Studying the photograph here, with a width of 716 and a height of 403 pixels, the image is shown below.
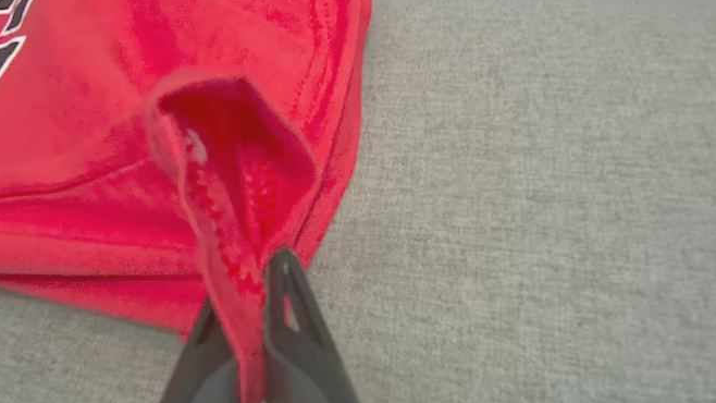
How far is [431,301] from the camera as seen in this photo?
0.457 feet

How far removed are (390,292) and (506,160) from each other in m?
0.054

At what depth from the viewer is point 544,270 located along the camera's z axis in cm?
14.6

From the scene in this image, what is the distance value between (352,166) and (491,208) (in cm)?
3.9

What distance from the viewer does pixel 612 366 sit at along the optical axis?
5.27 inches

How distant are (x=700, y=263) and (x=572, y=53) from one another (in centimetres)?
7.7

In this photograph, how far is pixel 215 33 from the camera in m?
0.160

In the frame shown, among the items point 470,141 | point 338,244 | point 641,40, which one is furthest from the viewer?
point 641,40

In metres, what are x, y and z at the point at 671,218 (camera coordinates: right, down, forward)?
(0.079, 0.004, 0.156)

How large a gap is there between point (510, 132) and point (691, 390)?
78mm

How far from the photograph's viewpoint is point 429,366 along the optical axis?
0.429 feet

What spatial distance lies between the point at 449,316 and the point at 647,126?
0.280 ft

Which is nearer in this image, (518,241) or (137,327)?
(137,327)

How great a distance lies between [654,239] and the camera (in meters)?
0.152

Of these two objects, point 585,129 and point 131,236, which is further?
point 585,129

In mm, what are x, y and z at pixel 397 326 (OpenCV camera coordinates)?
(9, 30, 135)

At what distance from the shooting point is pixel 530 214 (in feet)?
0.506

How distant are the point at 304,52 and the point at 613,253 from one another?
0.097 metres

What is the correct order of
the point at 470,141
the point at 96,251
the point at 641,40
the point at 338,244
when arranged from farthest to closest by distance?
the point at 641,40 → the point at 470,141 → the point at 338,244 → the point at 96,251

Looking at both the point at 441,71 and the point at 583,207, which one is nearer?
the point at 583,207

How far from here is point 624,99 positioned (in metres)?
0.179

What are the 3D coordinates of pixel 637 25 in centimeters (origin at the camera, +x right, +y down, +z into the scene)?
(9.2, -5.9, 20.1)

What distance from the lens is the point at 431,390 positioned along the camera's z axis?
12.8 cm
